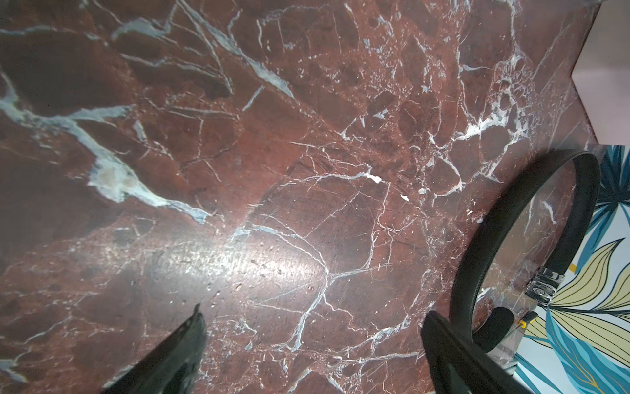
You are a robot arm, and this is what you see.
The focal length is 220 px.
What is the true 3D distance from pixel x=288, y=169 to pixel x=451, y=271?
I get 30.5 centimetres.

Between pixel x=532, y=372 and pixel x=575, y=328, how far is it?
roughly 16.1 centimetres

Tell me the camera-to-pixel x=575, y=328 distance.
55.5 centimetres.

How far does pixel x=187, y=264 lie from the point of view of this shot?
Close to 15.9 centimetres.

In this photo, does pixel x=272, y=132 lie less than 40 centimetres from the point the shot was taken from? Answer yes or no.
Yes

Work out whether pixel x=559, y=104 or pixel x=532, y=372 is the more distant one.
Farther: pixel x=532, y=372

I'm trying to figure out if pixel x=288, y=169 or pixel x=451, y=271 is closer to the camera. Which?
That would be pixel x=288, y=169.

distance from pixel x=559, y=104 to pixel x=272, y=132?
Around 49.6 centimetres.

